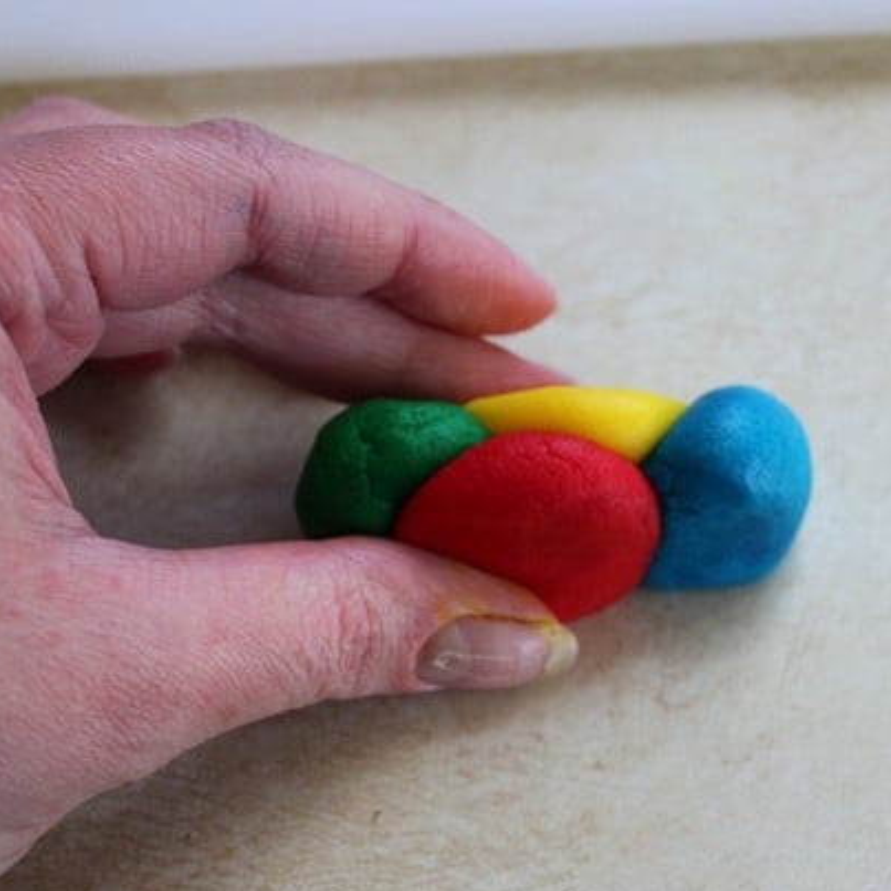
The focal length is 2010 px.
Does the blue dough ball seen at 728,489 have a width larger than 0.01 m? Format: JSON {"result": true}
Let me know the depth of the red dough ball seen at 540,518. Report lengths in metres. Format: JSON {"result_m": 0.257}
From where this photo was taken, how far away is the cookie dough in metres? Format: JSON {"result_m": 0.256}
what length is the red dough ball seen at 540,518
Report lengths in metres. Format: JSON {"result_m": 0.032}
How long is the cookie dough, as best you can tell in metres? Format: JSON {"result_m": 0.067}
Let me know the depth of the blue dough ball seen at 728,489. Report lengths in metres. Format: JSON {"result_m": 0.259}
